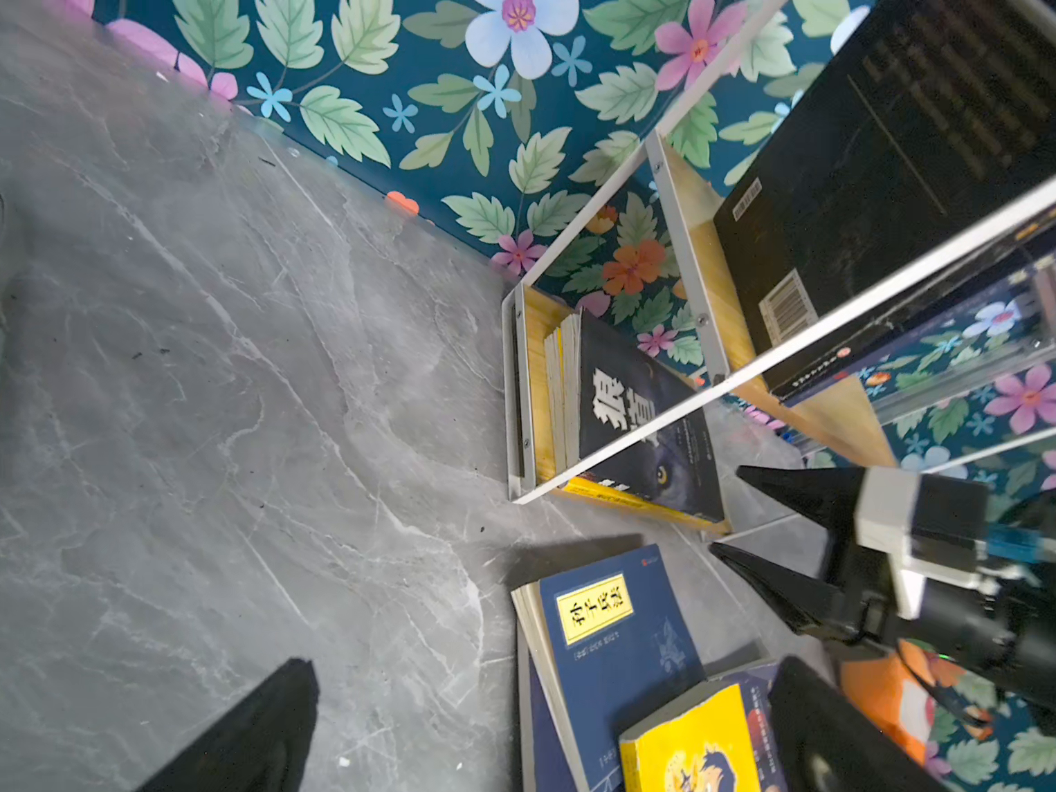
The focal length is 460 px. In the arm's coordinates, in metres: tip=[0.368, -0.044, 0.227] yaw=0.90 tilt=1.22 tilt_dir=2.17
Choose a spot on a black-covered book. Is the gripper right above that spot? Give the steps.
Black-covered book: pixel (612, 387)
Where the gripper would land: (265, 752)
Error right in the image ~ 0.185 m
Error up in the image ~ 0.261 m
Image right, in the arm's axes = (cos(yaw), sin(yaw)) = (cos(0.90), sin(0.90)) = (0.622, 0.783)
Image up, in the arm's axes = (-sin(yaw), cos(yaw)) = (-0.783, 0.622)
Move = error right * image right + error up * image up = 0.185 * (0.622, 0.783) + 0.261 * (-0.783, 0.622) = (-0.089, 0.307) m
New position = tip + move = (0.368, -0.044) + (-0.089, 0.307) = (0.279, 0.263) m
Distance to move = sqrt((-0.089)**2 + 0.307**2) = 0.320 m
Lined up (within 0.02 m)? 0.320 >= 0.02, so no
